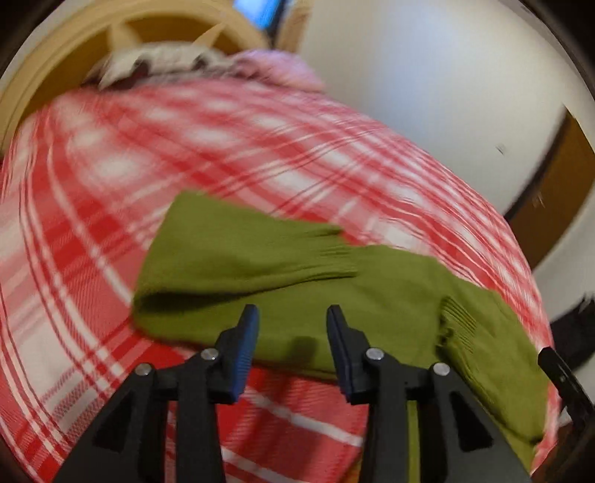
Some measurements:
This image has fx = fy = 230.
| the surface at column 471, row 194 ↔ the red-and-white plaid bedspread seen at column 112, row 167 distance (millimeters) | 1203 |
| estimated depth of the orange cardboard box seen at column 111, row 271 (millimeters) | not in frame |
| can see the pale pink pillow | yes |
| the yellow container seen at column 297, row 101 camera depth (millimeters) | not in this picture |
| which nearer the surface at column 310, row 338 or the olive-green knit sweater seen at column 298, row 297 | surface at column 310, row 338 |
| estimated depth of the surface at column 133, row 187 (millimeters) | 196 |
